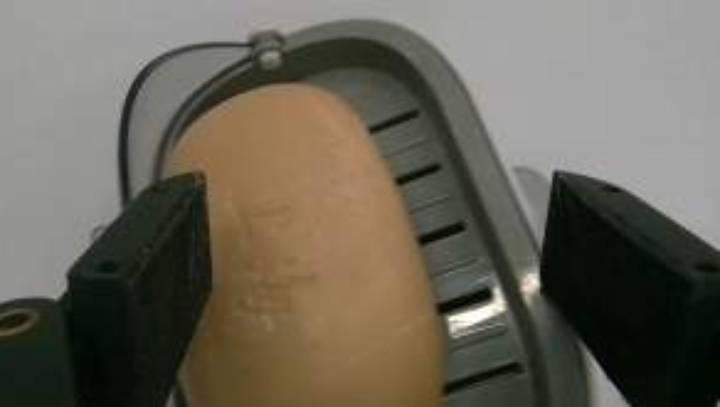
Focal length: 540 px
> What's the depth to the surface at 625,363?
8.0cm or so.
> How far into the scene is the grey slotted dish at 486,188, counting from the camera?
It's roughly 12.6cm from the lens.
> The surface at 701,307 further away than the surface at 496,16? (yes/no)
No.
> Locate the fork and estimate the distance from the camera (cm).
I don't see a fork.
